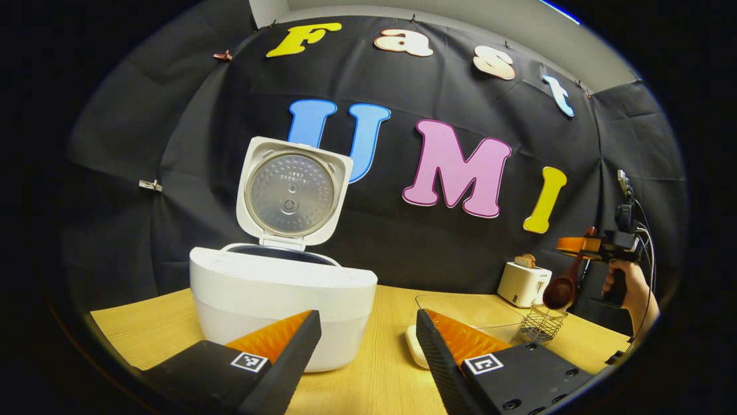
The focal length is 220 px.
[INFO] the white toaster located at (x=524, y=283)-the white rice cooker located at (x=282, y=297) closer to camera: The white rice cooker.
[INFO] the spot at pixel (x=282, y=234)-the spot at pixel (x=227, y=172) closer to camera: The spot at pixel (x=282, y=234).
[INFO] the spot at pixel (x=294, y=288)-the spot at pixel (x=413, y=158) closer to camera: The spot at pixel (x=294, y=288).
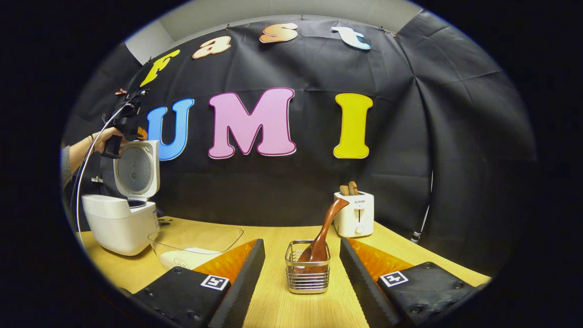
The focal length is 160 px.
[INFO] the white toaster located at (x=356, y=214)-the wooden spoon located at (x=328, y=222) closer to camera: The wooden spoon.
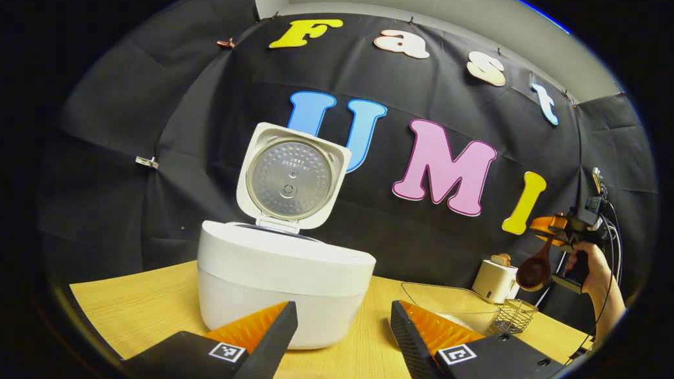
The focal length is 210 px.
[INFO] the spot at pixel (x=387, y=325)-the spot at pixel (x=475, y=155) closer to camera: The spot at pixel (x=387, y=325).
